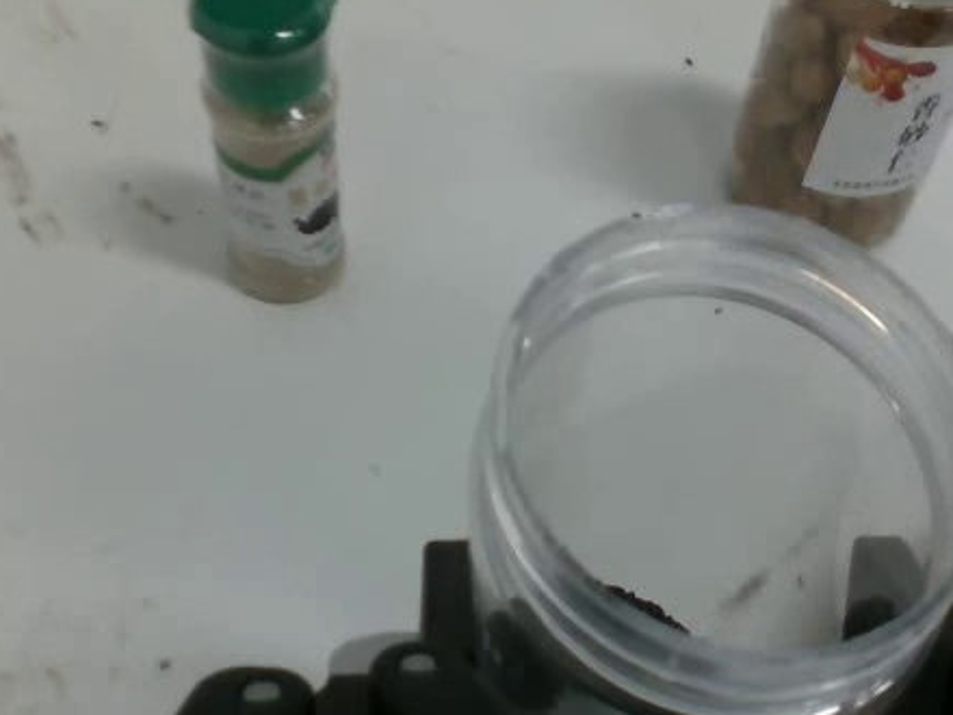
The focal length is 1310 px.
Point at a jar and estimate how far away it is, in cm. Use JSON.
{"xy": [880, 27], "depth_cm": 35.5}
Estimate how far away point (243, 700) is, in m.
0.140
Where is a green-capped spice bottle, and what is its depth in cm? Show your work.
Location: (260, 5)
Opposite edges: (212, 130), (334, 126)
Size in pixels = √((334 − 212)² + (130 − 126)²) = 122 px
Physical size ≈ 3.3 cm
Distance = focal length × physical size / size in pixels = 1310 × 3.3 / 122 = 35.4 cm
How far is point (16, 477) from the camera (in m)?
0.379
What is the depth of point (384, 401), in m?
0.397
